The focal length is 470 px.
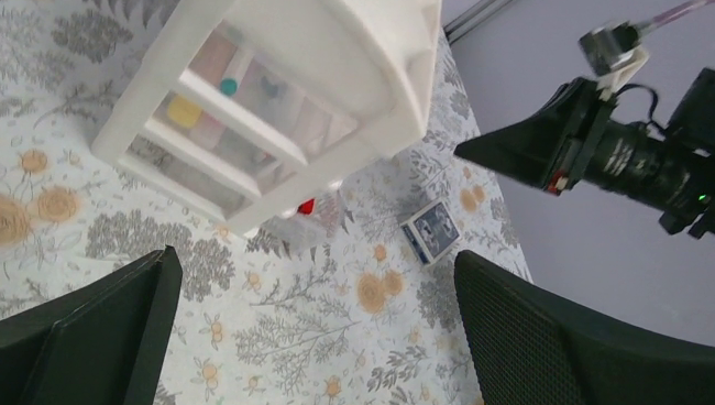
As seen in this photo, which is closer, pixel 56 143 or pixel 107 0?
pixel 56 143

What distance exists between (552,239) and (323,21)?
0.716m

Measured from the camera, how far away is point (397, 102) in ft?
0.942

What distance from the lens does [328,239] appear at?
53.3 centimetres

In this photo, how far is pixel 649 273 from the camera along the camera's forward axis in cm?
75.8

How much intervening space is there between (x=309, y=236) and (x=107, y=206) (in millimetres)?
208

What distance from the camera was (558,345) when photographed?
3.42 inches

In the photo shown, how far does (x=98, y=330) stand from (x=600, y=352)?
9.0 cm

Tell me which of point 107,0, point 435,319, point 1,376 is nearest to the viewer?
point 1,376

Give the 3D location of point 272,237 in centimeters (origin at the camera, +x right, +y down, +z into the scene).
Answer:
(-8.8, 3.6, 48.3)

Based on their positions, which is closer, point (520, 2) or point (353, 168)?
point (353, 168)

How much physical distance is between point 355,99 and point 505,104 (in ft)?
2.223

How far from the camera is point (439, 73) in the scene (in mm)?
847

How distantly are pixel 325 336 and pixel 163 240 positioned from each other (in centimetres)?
18.9

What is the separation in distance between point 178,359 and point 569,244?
0.684 m

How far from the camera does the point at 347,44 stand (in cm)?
26.4

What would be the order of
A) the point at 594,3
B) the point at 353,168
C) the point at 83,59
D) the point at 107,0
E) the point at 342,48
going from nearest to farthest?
1. the point at 342,48
2. the point at 353,168
3. the point at 83,59
4. the point at 107,0
5. the point at 594,3

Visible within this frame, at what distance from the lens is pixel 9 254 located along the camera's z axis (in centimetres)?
32.0

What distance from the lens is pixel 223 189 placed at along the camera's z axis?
41.7 cm

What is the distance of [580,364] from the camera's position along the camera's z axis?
0.263 ft

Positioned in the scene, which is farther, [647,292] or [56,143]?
[647,292]

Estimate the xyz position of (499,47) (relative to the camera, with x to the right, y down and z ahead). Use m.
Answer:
(0.266, -0.291, 0.904)

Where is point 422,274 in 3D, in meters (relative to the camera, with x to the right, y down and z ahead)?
(0.083, 0.093, 0.622)
